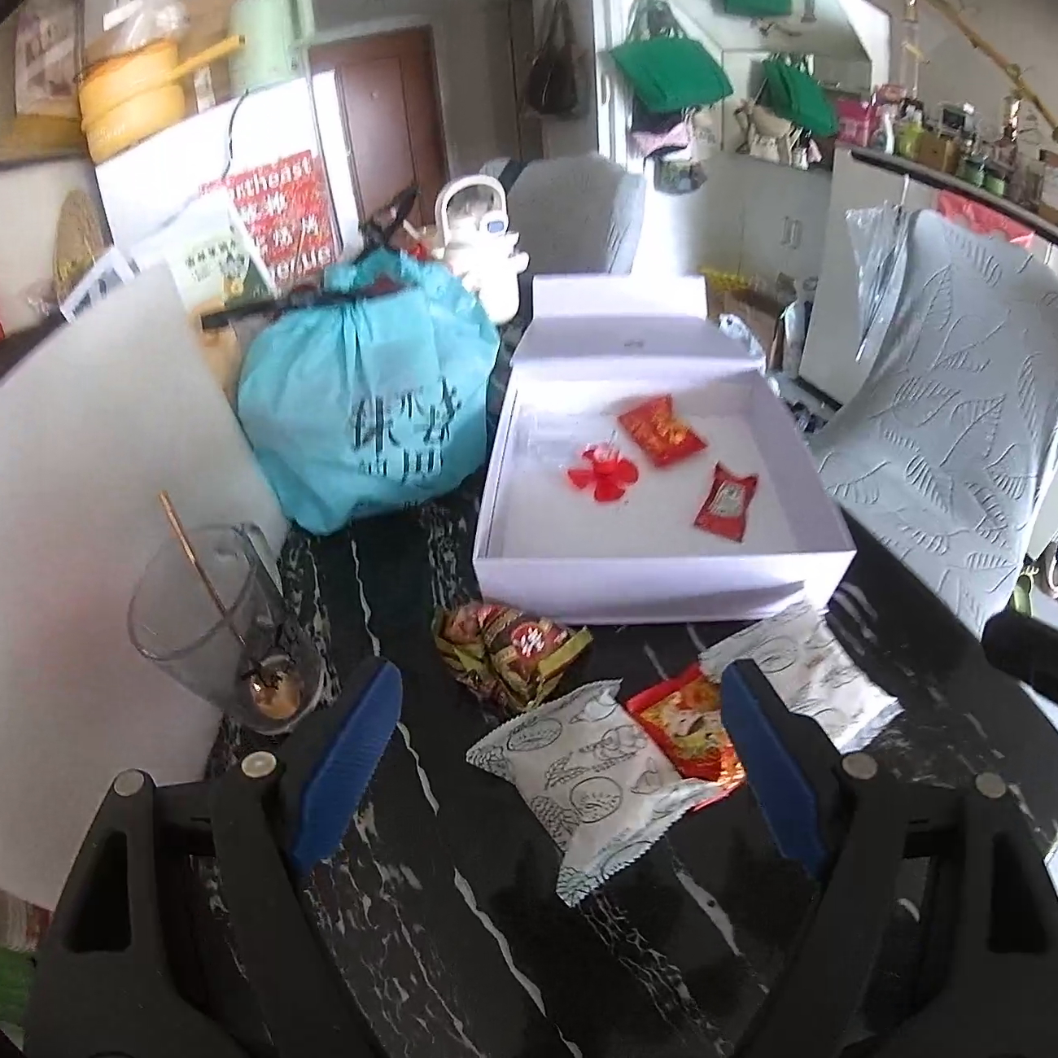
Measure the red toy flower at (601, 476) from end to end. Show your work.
True size ≈ 4.0 cm
Endpoints: (588, 492), (620, 453)
Size in pixels = √((620 − 588)² + (492 − 453)²) = 50 px
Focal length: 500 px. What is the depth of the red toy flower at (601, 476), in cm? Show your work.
Depth = focal length × true size / size in pixels = 500 × 4.0 / 50 = 40.0 cm
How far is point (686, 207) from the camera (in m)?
1.876
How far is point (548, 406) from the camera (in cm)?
44.4
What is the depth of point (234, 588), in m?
0.245
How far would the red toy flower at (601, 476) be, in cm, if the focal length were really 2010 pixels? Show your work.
Depth = focal length × true size / size in pixels = 2010 × 4.0 / 50 = 160.8 cm
